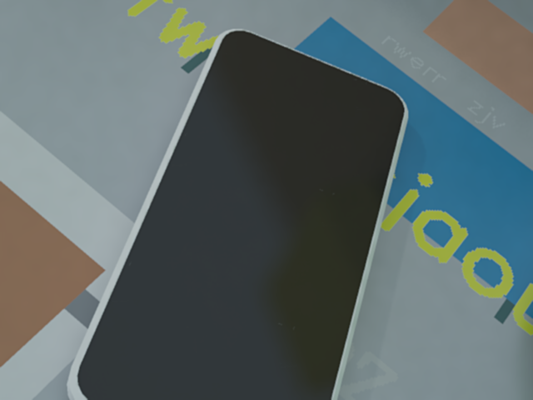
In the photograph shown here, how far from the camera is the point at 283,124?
0.320 m

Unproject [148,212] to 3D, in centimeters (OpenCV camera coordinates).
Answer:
(-3.5, 0.4, 28.8)

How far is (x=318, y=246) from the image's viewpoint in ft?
0.977

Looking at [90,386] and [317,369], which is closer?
[90,386]

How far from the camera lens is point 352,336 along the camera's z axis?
286mm

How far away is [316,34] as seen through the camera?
358mm

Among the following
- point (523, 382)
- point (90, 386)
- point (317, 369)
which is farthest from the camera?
point (523, 382)

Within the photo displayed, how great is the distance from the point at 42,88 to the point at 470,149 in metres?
0.152

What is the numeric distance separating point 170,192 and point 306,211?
0.143 ft

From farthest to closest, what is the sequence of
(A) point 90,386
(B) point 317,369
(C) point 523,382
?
(C) point 523,382
(B) point 317,369
(A) point 90,386

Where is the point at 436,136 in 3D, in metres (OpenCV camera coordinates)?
(0.062, -0.023, 0.347)

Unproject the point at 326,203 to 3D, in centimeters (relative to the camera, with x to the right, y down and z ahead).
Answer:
(1.9, 0.1, 30.7)

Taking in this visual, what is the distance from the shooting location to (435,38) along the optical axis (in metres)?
0.374

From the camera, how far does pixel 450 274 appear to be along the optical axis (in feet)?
1.037

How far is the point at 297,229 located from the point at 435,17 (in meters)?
0.128

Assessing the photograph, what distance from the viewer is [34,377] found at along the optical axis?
261 millimetres

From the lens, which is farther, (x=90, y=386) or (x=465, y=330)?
(x=465, y=330)

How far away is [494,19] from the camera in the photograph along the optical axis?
38.9cm

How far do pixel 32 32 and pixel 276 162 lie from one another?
9.4cm

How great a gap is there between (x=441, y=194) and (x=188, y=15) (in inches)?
4.36

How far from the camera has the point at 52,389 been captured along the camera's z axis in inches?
10.25

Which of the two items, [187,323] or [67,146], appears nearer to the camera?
[187,323]

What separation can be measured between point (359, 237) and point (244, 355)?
58 mm
